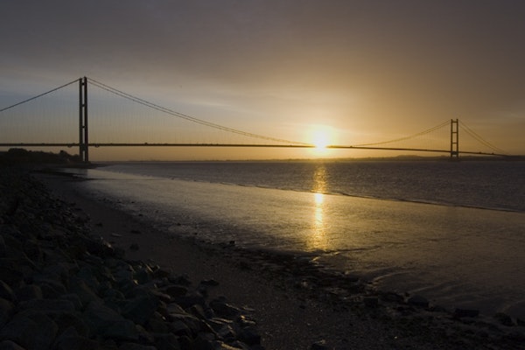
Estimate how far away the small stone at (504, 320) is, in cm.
515.6
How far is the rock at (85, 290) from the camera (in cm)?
388.5
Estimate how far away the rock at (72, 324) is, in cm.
298.8
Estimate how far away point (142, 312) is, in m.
3.73
